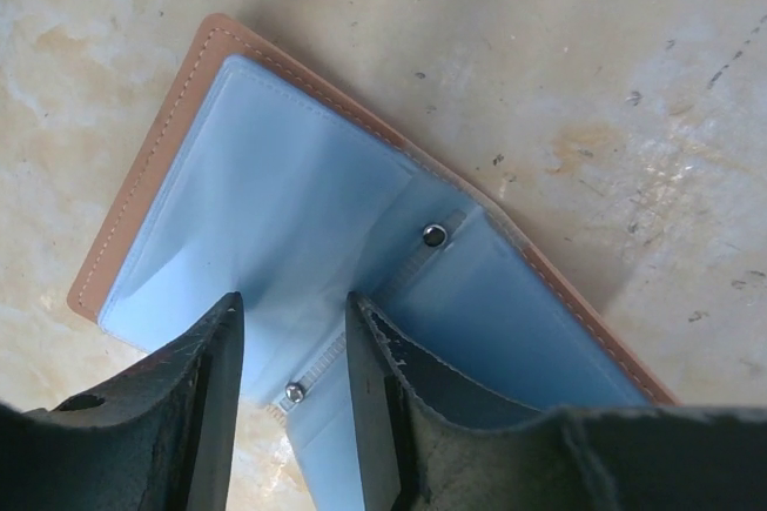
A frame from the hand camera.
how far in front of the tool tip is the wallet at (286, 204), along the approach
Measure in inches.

0.5 inches ahead.

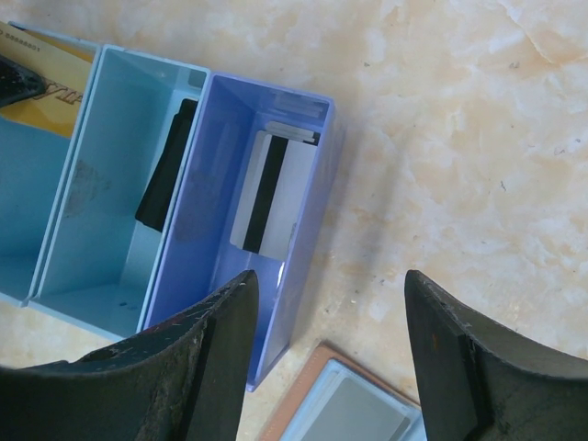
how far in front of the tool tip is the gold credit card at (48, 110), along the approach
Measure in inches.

5.7 inches ahead.

